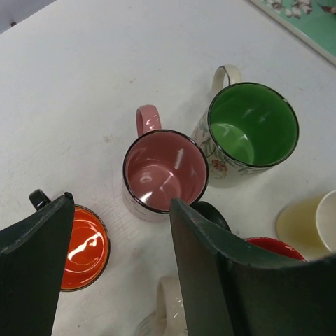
[request] Is the fingertip distance to the orange mug @ (x=87, y=247) shorter than 7.4 cm?
[reply] No.
[request] from the fingertips, is the pink-lined mug @ (x=164, y=172) under 30 cm away
[reply] Yes.
